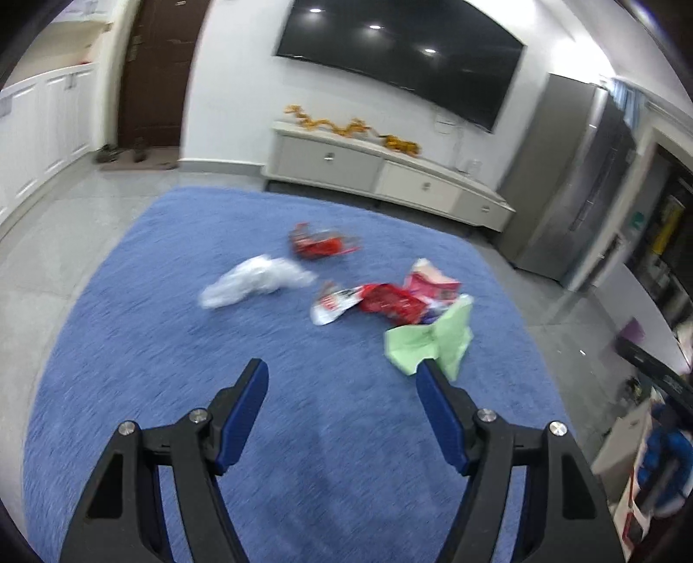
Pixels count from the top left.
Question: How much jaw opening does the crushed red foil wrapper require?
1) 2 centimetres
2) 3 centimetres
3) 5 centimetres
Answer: 2

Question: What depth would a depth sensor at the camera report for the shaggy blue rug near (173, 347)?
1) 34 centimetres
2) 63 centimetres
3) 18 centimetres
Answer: 3

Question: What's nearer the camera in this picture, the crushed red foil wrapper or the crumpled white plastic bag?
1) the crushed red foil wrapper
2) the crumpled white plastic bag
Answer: 2

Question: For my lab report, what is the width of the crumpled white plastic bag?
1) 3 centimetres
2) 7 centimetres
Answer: 1

